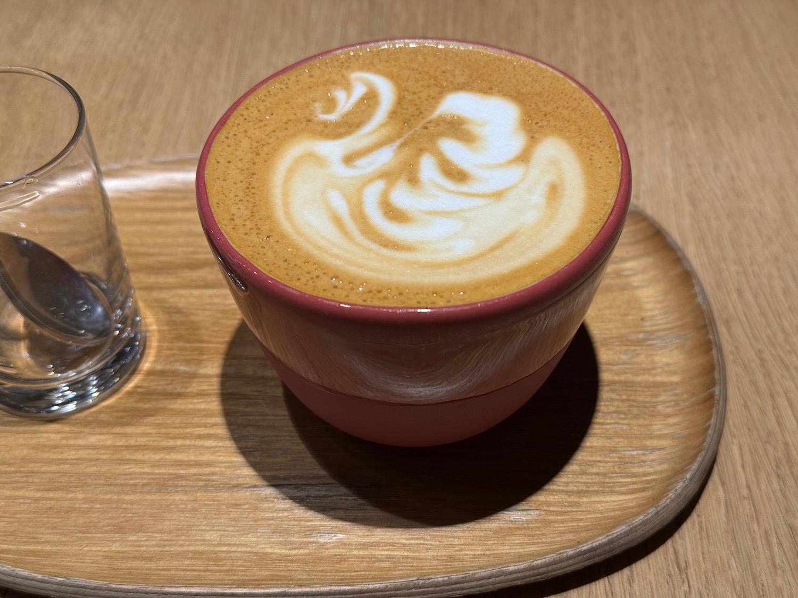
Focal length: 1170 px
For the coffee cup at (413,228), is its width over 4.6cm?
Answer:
yes
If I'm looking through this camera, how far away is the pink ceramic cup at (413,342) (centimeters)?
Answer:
26.0cm
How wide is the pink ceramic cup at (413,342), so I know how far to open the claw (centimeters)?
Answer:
9.4cm
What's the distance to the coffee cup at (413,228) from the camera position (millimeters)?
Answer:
285mm
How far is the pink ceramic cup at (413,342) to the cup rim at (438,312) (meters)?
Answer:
0.010m
